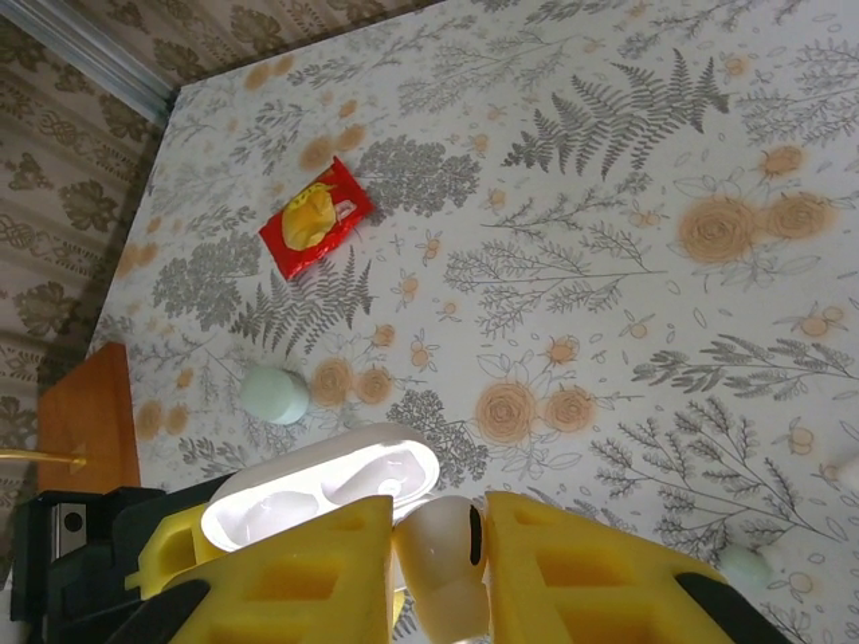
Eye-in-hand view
After exchanging the positions of the red snack packet @ (350, 201) and the earbud @ (439, 546), would the camera see the earbud @ (439, 546) as the nearer of the two?
=> No
If the only one of the earbud @ (439, 546) and the red snack packet @ (350, 201) left unmoved is the one nearest the lens, is the red snack packet @ (350, 201) left unmoved?
=> No
